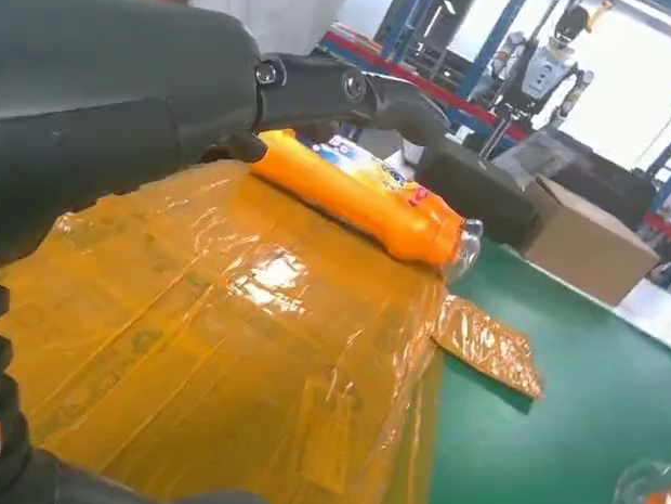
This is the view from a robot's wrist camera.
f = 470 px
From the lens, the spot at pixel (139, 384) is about 0.256 meters away.
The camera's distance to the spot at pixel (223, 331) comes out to 0.325 meters.
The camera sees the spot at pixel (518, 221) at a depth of 0.878 meters.
